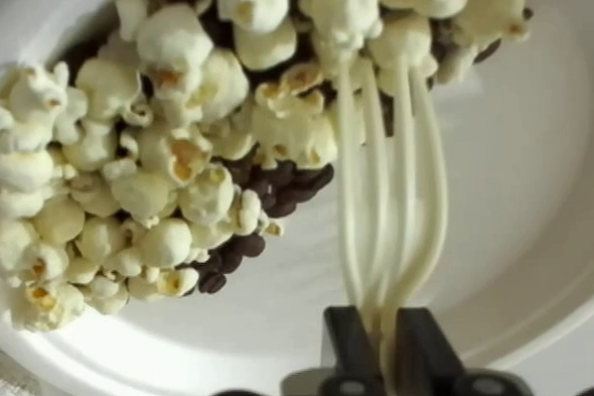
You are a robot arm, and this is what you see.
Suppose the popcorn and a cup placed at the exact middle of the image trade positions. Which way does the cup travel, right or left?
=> left
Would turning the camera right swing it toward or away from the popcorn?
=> away from
